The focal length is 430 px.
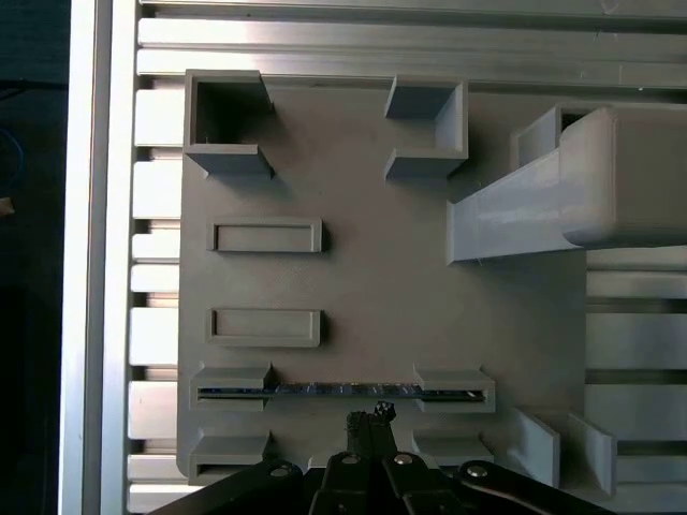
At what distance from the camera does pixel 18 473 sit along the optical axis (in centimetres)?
105.2

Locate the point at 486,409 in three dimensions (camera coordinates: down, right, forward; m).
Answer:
(0.069, 0.069, 0.201)

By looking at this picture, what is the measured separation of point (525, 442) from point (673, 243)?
15.3 centimetres

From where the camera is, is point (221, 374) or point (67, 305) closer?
point (221, 374)

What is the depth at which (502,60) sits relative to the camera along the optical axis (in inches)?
9.31

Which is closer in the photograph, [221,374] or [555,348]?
[221,374]

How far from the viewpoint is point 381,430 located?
13.8 centimetres

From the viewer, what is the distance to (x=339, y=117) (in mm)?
227

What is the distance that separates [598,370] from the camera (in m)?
0.23

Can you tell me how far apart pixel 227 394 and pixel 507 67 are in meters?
0.23

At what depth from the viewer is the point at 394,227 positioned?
0.23m

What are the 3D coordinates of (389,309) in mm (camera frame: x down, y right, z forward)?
(24, 25, 225)

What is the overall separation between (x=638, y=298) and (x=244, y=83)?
23.8 cm

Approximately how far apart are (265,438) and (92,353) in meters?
0.10

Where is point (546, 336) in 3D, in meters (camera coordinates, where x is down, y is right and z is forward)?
(0.039, 0.110, 0.228)

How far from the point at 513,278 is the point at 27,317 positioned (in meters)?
1.22

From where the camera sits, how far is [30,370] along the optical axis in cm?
105.5

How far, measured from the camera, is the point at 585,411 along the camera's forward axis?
0.23 meters

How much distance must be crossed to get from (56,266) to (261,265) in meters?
1.08

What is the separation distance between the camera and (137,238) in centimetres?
23.1
